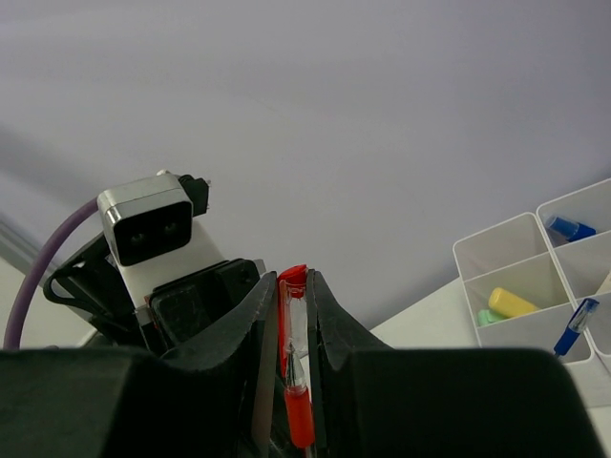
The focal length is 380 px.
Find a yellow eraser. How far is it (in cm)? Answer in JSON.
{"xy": [508, 304], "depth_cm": 37.7}
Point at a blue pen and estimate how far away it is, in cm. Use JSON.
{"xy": [578, 322], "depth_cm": 32.3}
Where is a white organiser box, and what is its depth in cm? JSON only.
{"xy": [525, 271], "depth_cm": 39.1}
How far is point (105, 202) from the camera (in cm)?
18.9
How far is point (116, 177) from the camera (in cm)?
58.7
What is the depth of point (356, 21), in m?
0.477
